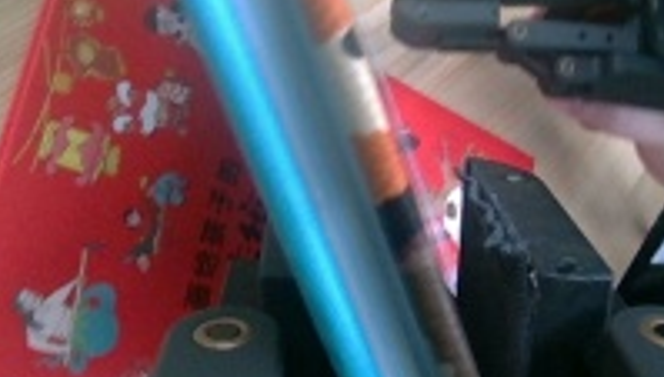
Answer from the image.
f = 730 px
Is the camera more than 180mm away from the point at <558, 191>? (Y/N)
Y
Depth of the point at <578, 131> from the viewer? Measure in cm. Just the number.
41.6
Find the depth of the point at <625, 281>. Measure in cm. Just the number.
44.5
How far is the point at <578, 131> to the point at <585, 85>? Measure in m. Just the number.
0.152
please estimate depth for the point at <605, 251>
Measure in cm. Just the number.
42.8
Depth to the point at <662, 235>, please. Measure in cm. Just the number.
45.6
